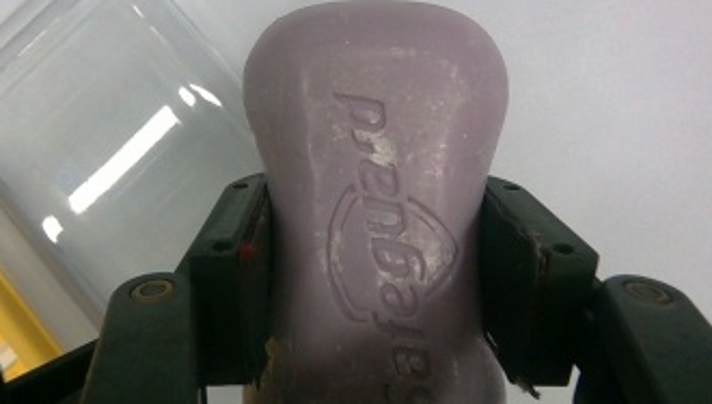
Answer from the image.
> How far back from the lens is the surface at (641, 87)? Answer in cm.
18
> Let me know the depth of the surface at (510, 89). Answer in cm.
17
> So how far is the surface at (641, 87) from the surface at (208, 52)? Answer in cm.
16
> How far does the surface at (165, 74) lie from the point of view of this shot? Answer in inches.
7
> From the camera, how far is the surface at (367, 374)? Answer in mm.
77
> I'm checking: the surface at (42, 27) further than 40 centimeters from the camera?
No.
